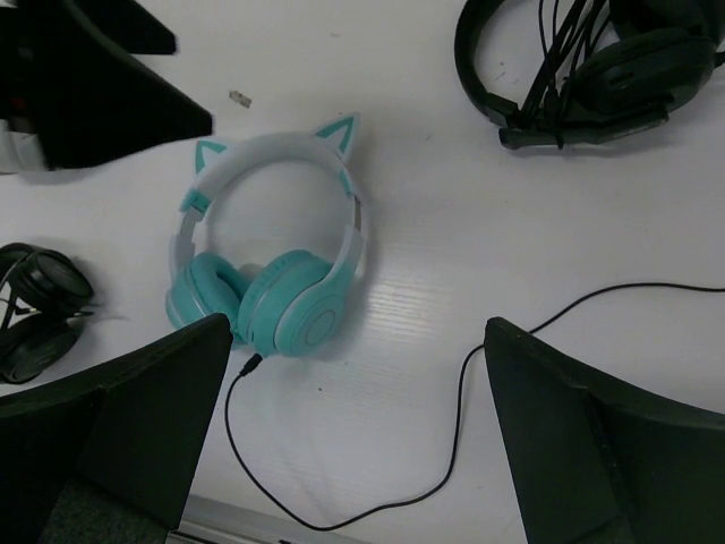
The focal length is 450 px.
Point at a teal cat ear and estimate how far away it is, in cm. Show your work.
Location: (338, 133)
Edge pixels: (329, 146), (358, 115)
Span in pixels = sqrt((358 - 329)^2 + (146 - 115)^2) = 42 px
True span: about 3.7 cm
Depth = focal length * true span / span in pixels = 450 * 3.7 / 42 = 39.6 cm
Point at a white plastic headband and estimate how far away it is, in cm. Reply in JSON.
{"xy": [224, 161], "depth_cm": 42.0}
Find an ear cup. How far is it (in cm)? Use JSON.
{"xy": [41, 339], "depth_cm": 41.3}
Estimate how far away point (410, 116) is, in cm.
40.0
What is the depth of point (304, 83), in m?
0.44
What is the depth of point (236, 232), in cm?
42.9
